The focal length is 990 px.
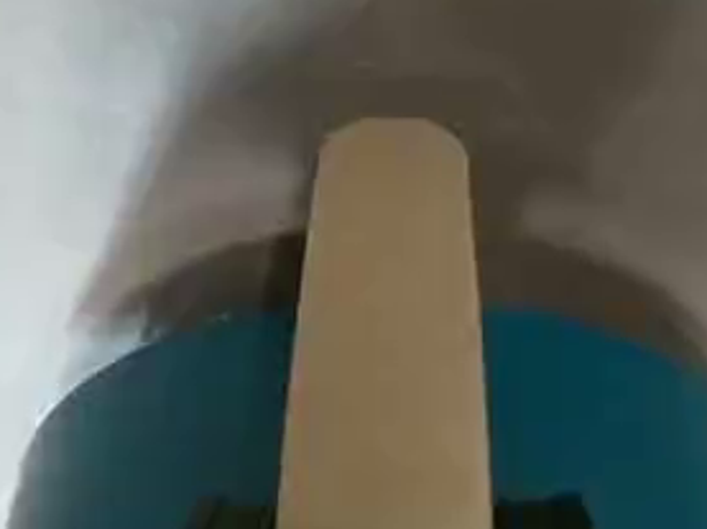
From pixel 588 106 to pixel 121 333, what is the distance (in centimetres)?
15.0

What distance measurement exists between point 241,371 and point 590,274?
3.89 inches

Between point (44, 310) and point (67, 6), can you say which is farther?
point (44, 310)

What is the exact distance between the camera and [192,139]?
238 millimetres

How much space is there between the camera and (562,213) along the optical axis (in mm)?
249

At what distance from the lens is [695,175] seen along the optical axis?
23.6 cm

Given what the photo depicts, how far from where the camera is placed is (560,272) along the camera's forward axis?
0.27 metres

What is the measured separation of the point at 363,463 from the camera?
13.6 centimetres

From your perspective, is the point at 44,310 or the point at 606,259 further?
the point at 44,310

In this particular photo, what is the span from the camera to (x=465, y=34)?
0.21 m

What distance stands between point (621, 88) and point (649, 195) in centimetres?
3.5

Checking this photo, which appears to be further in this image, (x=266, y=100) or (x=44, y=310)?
(x=44, y=310)

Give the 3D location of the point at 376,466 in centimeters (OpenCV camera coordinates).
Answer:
(0.3, 2.7, 13.5)

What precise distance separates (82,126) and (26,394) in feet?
0.38

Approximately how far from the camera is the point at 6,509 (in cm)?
37.0

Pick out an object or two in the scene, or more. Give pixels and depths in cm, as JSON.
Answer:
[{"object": "pale drawer handle", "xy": [386, 425], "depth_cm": 14.0}]

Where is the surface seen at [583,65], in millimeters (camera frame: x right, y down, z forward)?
(51, -44, 215)

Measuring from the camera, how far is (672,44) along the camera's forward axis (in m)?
0.21
